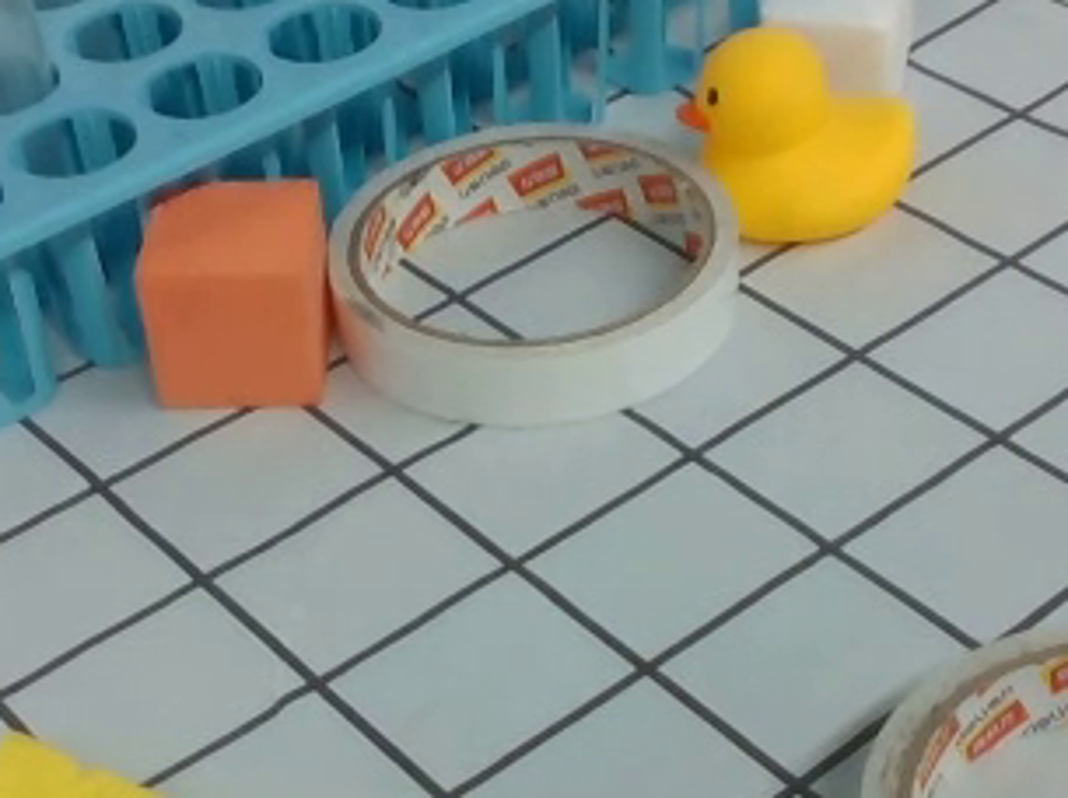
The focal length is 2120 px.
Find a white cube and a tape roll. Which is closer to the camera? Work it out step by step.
White cube: at (845, 1), depth ≈ 51.1 cm
Tape roll: at (551, 379), depth ≈ 44.5 cm
Comparison: 44.5 < 51.1
Closer: tape roll
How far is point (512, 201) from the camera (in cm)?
50.9
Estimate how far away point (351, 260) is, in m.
0.470
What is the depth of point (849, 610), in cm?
40.4
